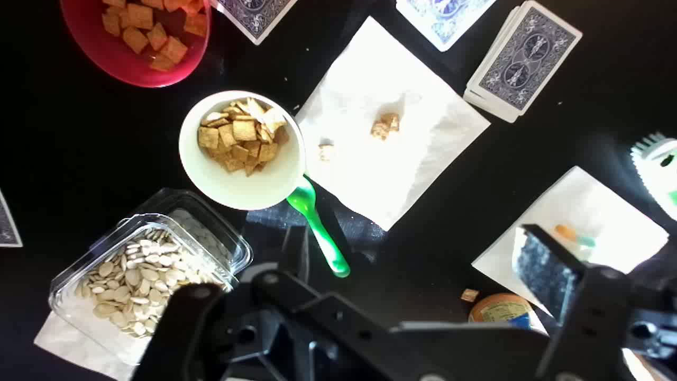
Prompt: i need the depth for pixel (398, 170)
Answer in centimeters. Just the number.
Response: 43.2

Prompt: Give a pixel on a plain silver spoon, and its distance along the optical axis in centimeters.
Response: Not in the image

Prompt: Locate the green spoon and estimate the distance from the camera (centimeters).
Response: (322, 237), 45.8 centimetres

